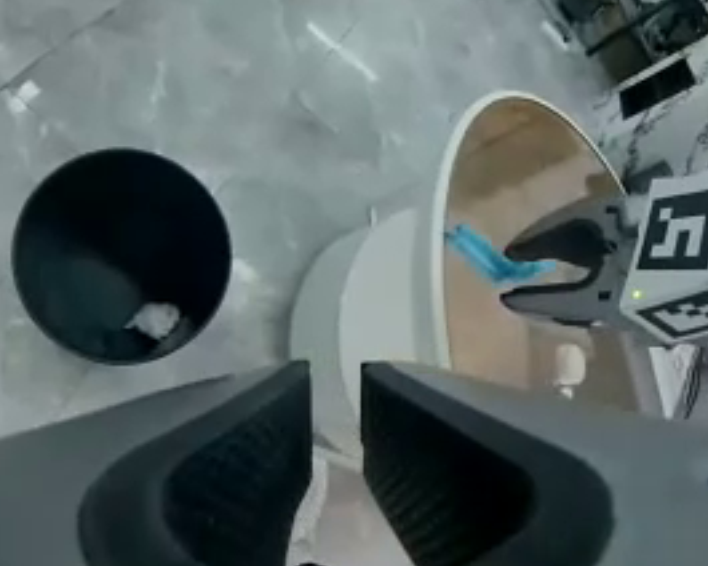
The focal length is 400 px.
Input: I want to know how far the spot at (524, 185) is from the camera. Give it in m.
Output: 0.621 meters.
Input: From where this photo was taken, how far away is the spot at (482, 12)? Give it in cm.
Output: 144.4 centimeters.
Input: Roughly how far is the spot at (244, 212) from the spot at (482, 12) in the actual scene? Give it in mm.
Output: 1482 millimeters.
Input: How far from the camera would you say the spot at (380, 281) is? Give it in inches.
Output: 23.5 inches.
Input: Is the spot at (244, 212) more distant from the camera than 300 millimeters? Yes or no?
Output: Yes.
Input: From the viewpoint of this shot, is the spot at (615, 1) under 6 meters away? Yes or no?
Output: Yes.
